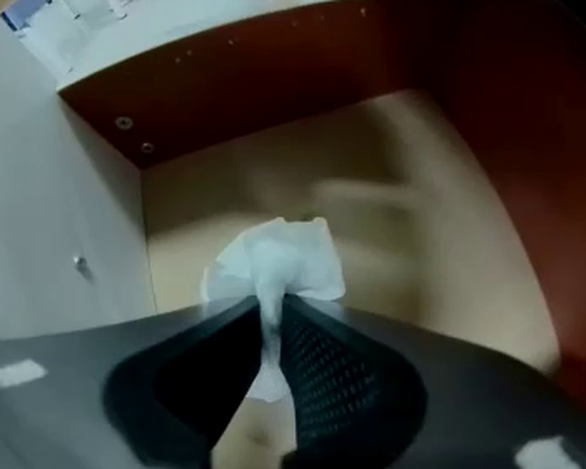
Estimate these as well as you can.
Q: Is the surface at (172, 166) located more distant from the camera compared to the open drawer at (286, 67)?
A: Yep
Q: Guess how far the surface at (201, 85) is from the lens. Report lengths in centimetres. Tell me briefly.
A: The z-distance from the camera to the surface at (201, 85) is 13.2 centimetres.
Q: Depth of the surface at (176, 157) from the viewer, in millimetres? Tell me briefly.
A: From the viewpoint of this photo, the surface at (176, 157) is 189 millimetres away.
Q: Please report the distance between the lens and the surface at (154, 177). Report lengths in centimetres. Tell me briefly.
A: The surface at (154, 177) sits 18.8 centimetres from the camera.
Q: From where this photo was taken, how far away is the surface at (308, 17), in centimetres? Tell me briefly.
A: The camera is separated from the surface at (308, 17) by 10.7 centimetres.
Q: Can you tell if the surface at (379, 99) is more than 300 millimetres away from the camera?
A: Nope
